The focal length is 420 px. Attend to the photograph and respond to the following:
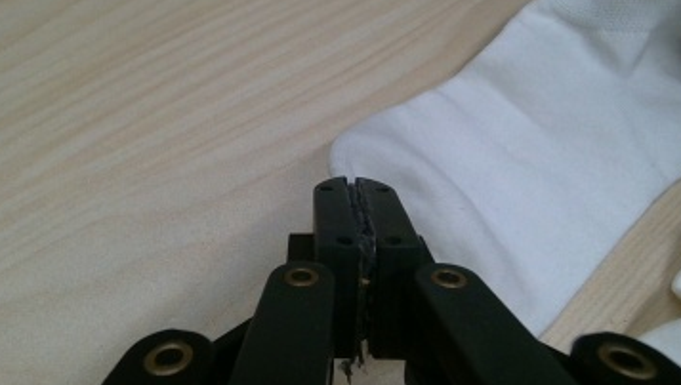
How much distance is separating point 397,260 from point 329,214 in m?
0.02

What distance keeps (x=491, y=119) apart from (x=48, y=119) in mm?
153

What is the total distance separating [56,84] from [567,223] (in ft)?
0.58

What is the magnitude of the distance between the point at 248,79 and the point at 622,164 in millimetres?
136

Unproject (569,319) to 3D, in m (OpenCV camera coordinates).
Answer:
(0.062, 0.034, 0.115)

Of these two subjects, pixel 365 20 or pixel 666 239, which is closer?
pixel 666 239

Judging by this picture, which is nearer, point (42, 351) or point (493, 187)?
point (42, 351)

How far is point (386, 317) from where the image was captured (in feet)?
0.26

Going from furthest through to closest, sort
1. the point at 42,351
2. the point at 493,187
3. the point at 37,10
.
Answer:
the point at 37,10 → the point at 493,187 → the point at 42,351

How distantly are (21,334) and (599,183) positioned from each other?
179 mm

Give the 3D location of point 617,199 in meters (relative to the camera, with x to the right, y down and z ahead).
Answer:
(0.091, 0.002, 0.141)

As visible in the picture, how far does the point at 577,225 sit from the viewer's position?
130 millimetres

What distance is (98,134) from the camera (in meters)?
0.13

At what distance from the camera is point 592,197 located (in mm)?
137

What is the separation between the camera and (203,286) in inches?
4.64

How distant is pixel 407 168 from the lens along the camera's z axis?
12.6cm

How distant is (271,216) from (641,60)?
152mm

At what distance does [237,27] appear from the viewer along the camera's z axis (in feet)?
0.54

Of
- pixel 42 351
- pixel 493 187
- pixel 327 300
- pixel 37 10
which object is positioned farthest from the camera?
pixel 37 10

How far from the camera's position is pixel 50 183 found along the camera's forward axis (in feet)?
0.41

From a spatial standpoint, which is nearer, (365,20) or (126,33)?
(126,33)

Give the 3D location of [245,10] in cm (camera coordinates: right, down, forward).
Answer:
(-3.9, -7.5, 16.8)

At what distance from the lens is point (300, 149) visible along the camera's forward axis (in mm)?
142
